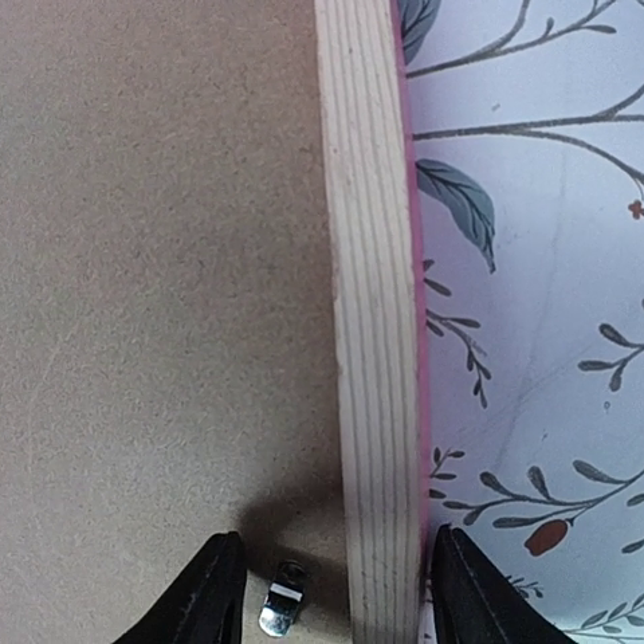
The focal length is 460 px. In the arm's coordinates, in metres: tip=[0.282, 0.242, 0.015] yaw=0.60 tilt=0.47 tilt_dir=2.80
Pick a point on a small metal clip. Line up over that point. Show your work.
Small metal clip: pixel (282, 604)
Going straight down, the gripper lands at: (339, 549)
Error right in the image ≈ -0.014 m
Error up in the image ≈ -0.016 m
Image right, in the arm's axes = (cos(yaw), sin(yaw)) = (cos(0.60), sin(0.60)) = (0.825, 0.565)
Image up, in the arm's axes = (-sin(yaw), cos(yaw)) = (-0.565, 0.825)
Move = error right × image right + error up × image up = -0.014 × (0.825, 0.565) + (-0.016) × (-0.565, 0.825) = (-0.003, -0.021) m
New position = tip + move = (0.282, 0.242) + (-0.003, -0.021) = (0.279, 0.221) m
Distance to move = √((-0.003)² + (-0.021)²) = 0.021 m
Already lined up (within 0.02 m)? 0.021 ≥ 0.02, so no
